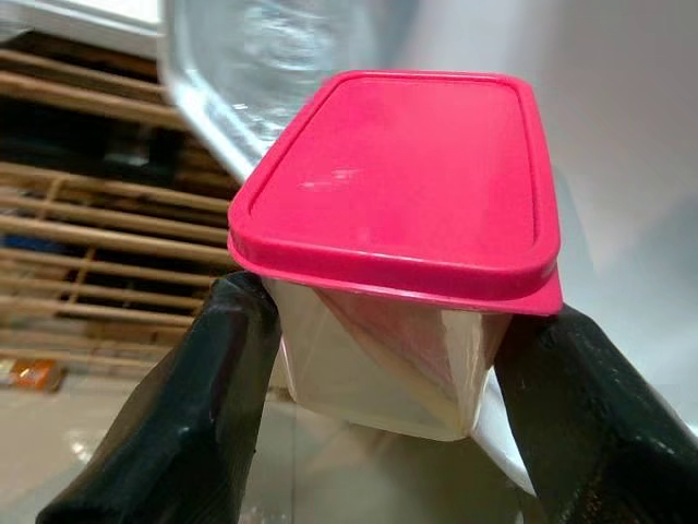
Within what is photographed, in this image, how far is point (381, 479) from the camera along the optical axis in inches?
33.29

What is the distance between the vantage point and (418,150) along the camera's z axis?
104mm

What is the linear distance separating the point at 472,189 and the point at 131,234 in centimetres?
51.3

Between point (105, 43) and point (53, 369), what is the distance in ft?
2.146

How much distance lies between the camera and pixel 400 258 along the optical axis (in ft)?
0.241

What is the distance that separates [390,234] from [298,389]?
0.062 meters

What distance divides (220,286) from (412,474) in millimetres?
890

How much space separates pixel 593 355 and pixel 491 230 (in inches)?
1.01

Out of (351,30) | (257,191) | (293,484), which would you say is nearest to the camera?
(257,191)

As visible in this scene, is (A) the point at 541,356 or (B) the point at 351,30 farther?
(B) the point at 351,30

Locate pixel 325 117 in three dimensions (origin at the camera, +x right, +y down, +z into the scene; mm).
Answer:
(-6, -37, 118)

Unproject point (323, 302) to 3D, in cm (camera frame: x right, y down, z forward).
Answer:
(-0.5, 0.9, 9.2)

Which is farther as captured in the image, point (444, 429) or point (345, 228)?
point (444, 429)

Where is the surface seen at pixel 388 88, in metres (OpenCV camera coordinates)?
(0.012, -0.049, 0.129)

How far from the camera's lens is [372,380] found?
112mm

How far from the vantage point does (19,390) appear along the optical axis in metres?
0.745

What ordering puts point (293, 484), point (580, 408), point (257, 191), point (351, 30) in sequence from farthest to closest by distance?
1. point (293, 484)
2. point (351, 30)
3. point (257, 191)
4. point (580, 408)

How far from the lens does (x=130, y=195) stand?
50.0 cm

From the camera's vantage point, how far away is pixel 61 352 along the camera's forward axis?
782mm

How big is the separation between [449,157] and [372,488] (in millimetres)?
869

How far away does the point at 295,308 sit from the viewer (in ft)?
0.312

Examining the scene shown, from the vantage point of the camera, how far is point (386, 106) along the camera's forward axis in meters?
0.122

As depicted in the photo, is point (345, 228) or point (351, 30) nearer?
point (345, 228)
